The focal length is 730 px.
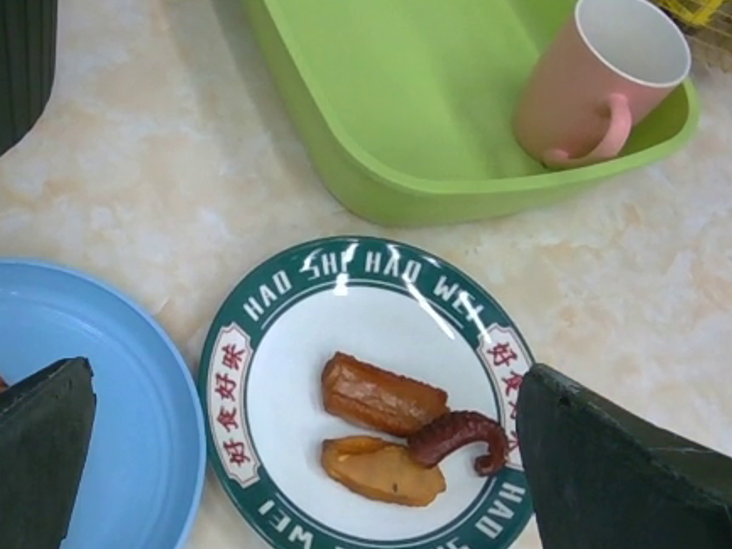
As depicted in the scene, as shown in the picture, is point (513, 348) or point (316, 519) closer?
point (316, 519)

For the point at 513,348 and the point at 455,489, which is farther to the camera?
the point at 513,348

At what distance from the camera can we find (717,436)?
1.591 ft

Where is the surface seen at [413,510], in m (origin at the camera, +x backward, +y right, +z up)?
(-0.390, 0.024, -0.126)

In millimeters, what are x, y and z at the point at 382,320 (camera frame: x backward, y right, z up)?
(-442, 9, -28)

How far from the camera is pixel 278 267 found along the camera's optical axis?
1.372 feet

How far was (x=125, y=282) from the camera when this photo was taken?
1.332ft

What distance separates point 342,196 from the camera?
1.499 feet

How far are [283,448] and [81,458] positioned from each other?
0.25 m

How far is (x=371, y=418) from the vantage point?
1.299ft

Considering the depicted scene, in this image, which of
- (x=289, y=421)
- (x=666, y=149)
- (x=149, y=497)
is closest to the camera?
(x=149, y=497)

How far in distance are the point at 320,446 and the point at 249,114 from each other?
0.23 meters

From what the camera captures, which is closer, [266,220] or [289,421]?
[289,421]

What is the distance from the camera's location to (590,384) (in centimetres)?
47.3

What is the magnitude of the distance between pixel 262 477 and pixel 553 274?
248mm

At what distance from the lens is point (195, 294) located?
41.7cm

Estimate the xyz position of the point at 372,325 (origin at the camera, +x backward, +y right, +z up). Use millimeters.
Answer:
(-439, 3, -30)

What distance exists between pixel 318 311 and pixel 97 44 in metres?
0.24

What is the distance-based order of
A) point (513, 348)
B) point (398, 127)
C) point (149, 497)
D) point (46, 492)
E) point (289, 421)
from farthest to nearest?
point (398, 127)
point (513, 348)
point (289, 421)
point (149, 497)
point (46, 492)

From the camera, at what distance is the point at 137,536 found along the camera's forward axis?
0.34 m

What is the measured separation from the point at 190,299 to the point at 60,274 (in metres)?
0.08

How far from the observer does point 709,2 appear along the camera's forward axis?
22.74 inches

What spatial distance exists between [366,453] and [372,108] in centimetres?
25.5
